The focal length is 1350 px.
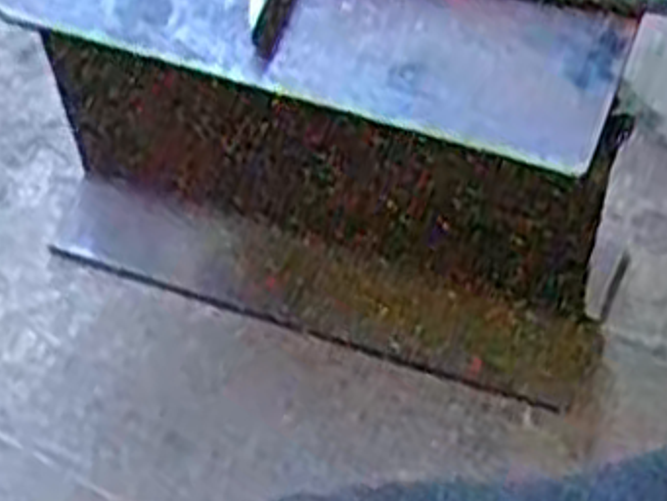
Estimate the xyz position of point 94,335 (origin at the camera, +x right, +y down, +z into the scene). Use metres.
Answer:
(-0.150, 0.054, 0.846)

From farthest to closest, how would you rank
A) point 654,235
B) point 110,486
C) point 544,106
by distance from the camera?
point 654,235
point 110,486
point 544,106

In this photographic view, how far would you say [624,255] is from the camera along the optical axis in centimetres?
86.9

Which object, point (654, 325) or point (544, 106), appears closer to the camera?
point (544, 106)

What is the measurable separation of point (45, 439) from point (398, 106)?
12.98 inches

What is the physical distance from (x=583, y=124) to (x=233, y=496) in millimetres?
327

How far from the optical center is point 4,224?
2.914 ft

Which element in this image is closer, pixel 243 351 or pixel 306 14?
pixel 306 14

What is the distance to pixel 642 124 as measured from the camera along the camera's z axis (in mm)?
920

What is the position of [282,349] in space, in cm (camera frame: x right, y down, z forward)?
(-3.2, 6.2, 84.0)

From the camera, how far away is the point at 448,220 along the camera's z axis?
2.629 ft

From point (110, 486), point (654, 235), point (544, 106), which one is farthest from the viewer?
point (654, 235)

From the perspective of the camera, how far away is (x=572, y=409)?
821mm

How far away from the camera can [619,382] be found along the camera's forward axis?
0.837 meters

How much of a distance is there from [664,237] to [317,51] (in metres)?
0.339

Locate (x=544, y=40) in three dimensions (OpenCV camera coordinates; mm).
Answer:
(99, -98, 641)

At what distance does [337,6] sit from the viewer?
64.7 cm

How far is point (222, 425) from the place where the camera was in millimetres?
821

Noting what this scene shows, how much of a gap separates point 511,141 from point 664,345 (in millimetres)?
288

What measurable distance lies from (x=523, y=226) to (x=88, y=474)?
0.974 feet

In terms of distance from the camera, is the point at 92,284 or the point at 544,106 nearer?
the point at 544,106

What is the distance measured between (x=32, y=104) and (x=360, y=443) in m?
0.333

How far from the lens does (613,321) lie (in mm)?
843
